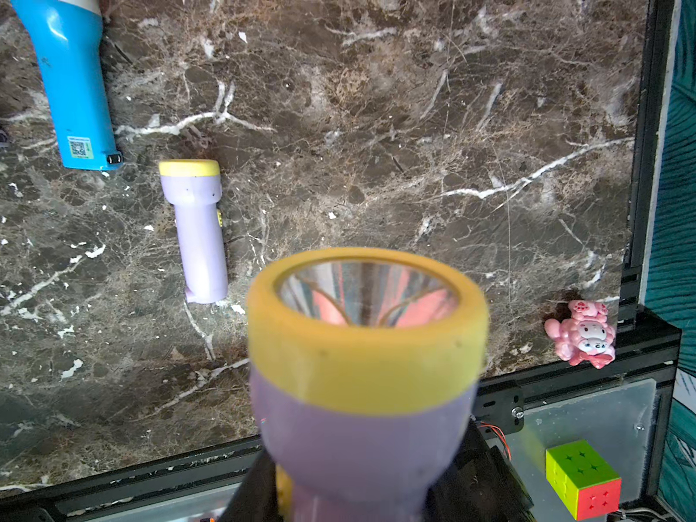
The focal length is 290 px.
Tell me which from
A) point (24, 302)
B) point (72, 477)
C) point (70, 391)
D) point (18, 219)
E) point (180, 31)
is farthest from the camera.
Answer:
point (72, 477)

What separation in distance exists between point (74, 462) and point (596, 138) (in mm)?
679

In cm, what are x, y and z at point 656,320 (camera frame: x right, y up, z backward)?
(41.5, -7.5, -39.0)

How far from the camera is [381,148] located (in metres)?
0.283

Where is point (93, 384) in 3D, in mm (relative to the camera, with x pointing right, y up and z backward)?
(-286, -130, -325)

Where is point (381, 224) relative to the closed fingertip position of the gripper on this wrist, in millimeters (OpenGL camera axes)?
(34, 87, -209)

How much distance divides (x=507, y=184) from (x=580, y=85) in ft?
0.337

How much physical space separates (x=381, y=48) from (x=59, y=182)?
0.310 m

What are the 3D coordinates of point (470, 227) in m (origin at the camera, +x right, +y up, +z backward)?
(0.131, 0.033, -0.312)

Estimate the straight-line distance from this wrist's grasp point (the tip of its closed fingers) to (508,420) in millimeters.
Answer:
372

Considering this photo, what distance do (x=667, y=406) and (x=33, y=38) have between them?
0.775 metres

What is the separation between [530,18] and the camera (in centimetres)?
26.4

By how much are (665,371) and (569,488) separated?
0.198m

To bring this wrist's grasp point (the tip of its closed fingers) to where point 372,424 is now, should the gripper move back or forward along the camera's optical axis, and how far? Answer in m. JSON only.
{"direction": "back", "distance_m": 0.048}

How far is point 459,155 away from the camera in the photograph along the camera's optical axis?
0.953 feet

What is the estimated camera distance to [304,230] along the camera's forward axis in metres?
0.297

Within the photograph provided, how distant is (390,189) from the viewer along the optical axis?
294 mm

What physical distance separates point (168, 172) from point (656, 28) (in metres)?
0.466

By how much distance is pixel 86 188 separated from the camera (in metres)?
0.271

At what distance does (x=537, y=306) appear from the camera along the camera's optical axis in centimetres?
34.4

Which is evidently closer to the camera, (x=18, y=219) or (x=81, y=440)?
(x=18, y=219)

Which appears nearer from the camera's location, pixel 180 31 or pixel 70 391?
pixel 180 31

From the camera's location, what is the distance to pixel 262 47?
25.3cm

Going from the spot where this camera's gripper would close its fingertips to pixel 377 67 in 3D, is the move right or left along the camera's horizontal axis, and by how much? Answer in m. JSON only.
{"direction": "right", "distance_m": 0.025}

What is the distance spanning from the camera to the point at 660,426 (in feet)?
1.352

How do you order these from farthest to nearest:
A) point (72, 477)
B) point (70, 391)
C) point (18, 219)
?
point (72, 477)
point (70, 391)
point (18, 219)
